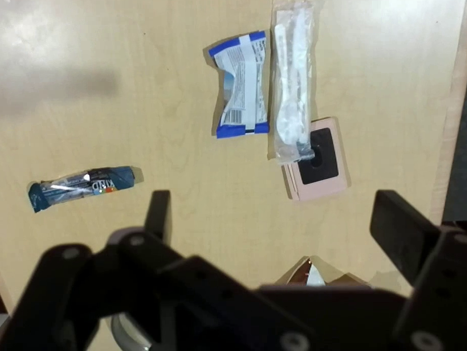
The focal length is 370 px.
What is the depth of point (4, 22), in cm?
48.3
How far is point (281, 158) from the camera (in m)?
0.509
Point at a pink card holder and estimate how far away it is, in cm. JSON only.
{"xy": [332, 181], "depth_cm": 53.0}
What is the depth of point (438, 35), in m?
0.454
